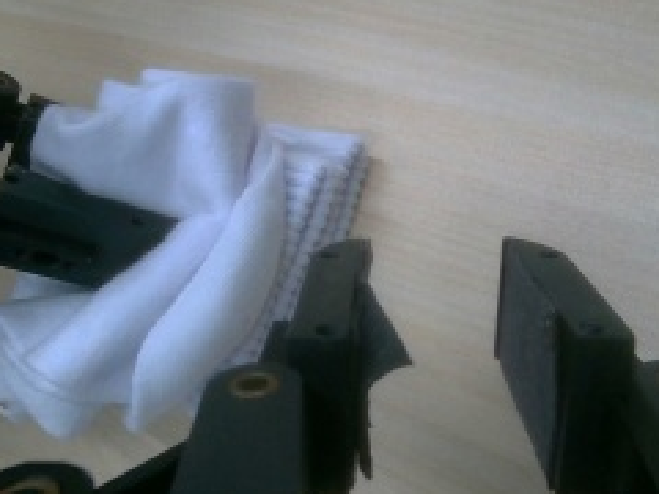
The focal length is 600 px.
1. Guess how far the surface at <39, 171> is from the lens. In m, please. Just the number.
0.145
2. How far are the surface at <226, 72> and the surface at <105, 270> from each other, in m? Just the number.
0.077
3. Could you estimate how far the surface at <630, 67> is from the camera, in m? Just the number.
0.136
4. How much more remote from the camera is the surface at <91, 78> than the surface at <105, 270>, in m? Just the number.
0.069
